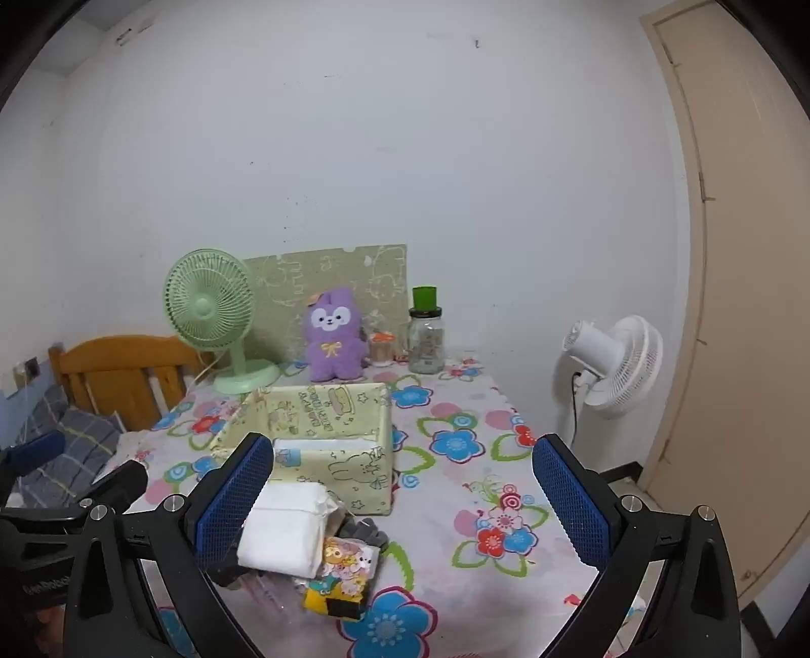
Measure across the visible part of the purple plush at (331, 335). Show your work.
Actual size ≈ 12.2 cm
Edge pixels: (307, 341), (360, 330)
Size in the image = √((360 - 307)² + (341 - 330)²) = 54 px
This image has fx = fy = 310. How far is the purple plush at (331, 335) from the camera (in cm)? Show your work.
Depth = focal length · actual size / size in the image = 310 · 12.2 / 54 = 70.0 cm
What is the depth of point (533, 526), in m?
0.279
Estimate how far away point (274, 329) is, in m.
0.778
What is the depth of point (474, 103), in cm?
62.1
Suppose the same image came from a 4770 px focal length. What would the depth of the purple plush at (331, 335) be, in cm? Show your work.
Depth = focal length · actual size / size in the image = 4770 · 12.2 / 54 = 1077.7 cm
